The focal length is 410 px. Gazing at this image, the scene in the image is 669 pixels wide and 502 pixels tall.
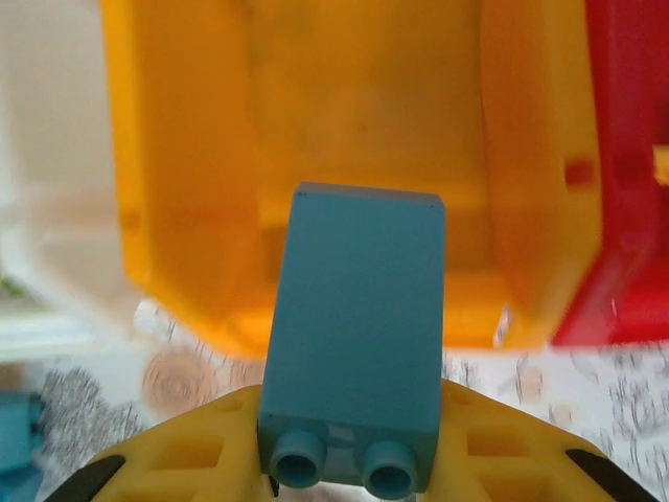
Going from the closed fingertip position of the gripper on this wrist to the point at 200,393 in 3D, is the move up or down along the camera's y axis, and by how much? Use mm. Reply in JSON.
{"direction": "down", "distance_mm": 34}

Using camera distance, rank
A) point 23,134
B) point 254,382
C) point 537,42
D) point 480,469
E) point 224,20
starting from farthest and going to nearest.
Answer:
point 254,382 > point 224,20 > point 23,134 > point 537,42 > point 480,469

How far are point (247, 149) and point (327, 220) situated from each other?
0.347 ft

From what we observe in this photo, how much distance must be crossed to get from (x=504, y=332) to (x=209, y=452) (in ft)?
0.321

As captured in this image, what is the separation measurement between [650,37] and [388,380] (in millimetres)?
90

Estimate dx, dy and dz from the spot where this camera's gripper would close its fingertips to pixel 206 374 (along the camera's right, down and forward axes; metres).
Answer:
(-0.064, 0.024, 0.103)

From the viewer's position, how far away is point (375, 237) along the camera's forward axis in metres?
0.075

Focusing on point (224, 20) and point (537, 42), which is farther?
point (224, 20)

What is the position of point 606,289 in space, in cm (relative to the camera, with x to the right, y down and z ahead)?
(6.9, 1.0, 10.4)

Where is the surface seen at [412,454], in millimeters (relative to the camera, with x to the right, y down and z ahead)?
(12, 34, 67)

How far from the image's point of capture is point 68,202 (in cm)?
13.1

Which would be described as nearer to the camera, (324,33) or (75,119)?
(75,119)

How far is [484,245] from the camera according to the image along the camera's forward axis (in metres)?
0.166

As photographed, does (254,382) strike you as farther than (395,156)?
Yes

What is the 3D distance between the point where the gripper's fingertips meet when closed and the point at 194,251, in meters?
0.067

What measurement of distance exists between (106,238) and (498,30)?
0.152 meters

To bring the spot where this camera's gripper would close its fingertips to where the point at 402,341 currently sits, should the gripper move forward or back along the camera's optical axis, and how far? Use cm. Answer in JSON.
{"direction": "back", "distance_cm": 2.3}

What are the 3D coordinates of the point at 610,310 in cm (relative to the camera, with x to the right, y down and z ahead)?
(7.8, 1.7, 11.4)

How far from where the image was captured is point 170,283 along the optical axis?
116 millimetres

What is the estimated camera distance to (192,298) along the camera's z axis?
4.94 inches

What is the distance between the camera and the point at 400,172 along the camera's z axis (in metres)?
0.170

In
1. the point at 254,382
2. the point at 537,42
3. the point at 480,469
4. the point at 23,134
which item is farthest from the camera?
the point at 254,382

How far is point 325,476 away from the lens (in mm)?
73

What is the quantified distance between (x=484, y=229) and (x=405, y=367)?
0.112 meters

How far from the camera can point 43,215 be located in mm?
121

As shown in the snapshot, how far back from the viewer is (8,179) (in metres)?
0.116
